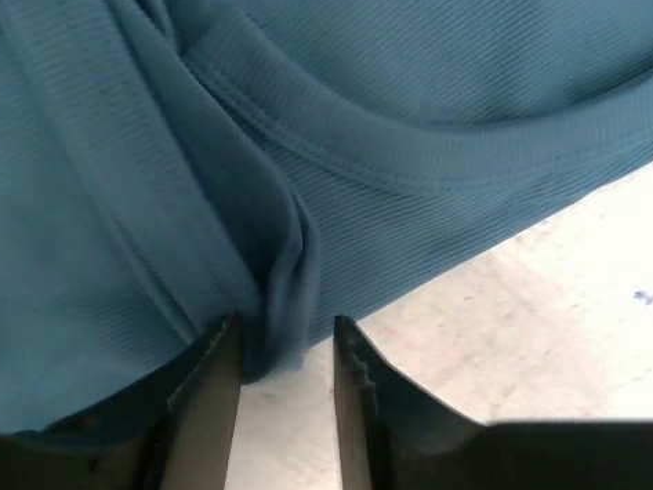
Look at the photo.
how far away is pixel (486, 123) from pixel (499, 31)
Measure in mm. 26 mm
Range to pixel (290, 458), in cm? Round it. 19 cm
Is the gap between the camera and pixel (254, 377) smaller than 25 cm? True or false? true
